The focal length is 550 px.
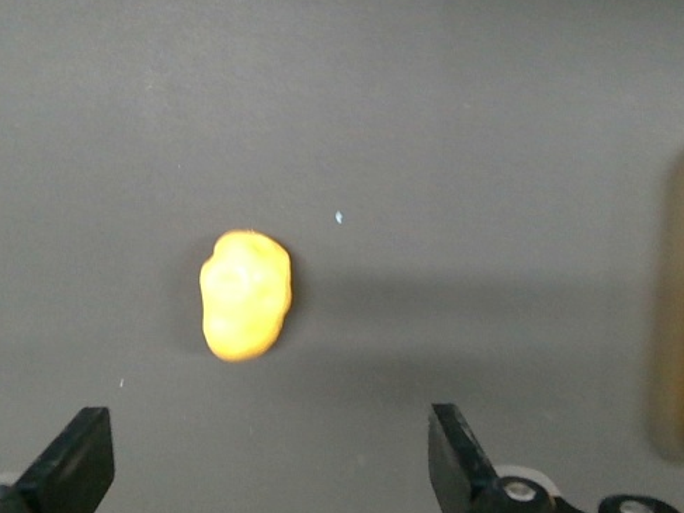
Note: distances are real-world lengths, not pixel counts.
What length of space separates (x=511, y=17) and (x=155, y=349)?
37.2 cm

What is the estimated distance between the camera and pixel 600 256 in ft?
1.434

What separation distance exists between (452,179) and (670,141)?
168 millimetres

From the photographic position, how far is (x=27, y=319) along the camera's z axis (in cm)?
41.7

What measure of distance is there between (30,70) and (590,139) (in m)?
0.425

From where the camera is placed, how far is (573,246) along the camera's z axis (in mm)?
434

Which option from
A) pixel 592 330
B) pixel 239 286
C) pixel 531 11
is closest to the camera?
pixel 239 286

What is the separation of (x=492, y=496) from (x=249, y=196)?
0.333 m

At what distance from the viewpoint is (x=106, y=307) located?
420 millimetres

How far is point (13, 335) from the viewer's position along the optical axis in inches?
16.47

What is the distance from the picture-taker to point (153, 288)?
0.420 m

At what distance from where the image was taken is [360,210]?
419 millimetres

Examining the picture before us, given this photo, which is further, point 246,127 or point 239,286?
point 246,127

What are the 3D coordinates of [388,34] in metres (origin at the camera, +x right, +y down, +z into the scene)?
(0.034, -0.164, 0.397)

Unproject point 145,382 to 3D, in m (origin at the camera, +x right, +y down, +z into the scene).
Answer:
(-0.159, 0.102, 0.433)

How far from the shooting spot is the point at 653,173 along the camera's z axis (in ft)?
1.404

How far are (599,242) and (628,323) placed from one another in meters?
0.071

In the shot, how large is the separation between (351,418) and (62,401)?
0.773ft

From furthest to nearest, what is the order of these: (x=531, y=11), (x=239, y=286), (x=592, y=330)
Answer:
(x=592, y=330) > (x=531, y=11) > (x=239, y=286)

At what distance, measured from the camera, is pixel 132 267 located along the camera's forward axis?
415 millimetres

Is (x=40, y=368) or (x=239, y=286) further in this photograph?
(x=40, y=368)

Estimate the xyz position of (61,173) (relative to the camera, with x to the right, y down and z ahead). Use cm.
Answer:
(-21.5, -6.3, 39.9)
